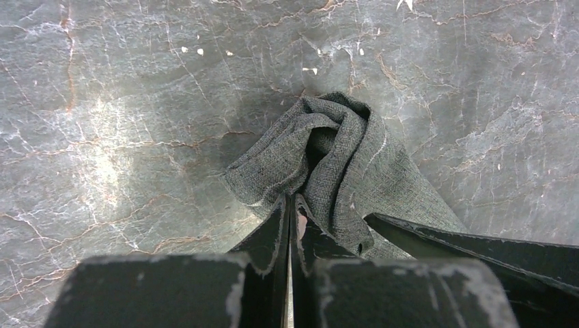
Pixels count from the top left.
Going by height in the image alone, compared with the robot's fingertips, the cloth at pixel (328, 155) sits higher.
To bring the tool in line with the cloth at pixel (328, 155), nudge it right.
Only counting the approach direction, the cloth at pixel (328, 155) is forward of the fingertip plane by 0.5 inches.
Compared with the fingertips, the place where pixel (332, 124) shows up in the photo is higher.
